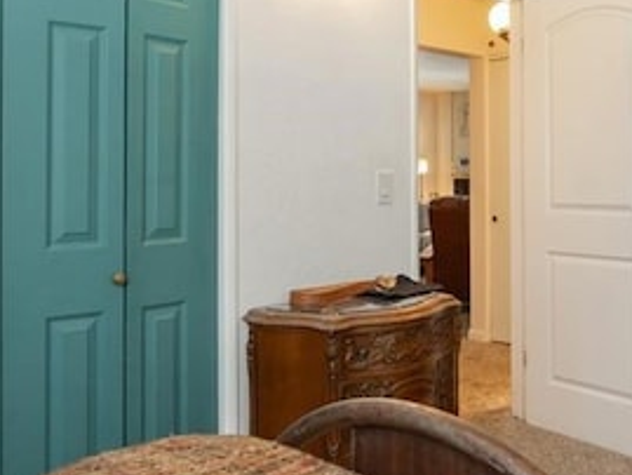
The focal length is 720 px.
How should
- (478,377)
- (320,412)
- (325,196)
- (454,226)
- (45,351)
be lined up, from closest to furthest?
(320,412)
(45,351)
(325,196)
(478,377)
(454,226)

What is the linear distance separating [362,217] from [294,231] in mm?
330

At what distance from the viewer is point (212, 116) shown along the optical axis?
248 centimetres

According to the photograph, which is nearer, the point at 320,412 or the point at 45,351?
the point at 320,412

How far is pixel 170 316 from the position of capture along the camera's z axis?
244cm

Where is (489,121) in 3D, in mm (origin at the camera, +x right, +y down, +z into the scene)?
(1307, -871, 5166)

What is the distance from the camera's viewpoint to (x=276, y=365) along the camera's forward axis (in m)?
2.45

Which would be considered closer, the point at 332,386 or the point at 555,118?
the point at 332,386

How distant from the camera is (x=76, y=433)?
2292 millimetres

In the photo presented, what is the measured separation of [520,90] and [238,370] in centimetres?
197

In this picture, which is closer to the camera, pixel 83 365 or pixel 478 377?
pixel 83 365

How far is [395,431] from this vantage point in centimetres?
130

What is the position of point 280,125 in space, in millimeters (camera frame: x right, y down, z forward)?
(-111, -406, 2621)

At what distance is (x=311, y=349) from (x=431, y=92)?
7.50 meters

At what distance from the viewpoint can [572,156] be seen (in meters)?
3.22

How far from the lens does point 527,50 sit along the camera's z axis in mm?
3421

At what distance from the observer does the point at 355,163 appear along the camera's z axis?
284cm

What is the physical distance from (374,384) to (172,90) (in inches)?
45.1

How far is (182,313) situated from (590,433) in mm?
1983

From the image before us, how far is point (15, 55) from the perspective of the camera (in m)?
2.11

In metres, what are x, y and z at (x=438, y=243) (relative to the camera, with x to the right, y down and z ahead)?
(1.16, 0.05, 6.58)

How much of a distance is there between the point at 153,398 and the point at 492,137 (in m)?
3.51

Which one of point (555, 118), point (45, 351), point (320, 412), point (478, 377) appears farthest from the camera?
point (478, 377)
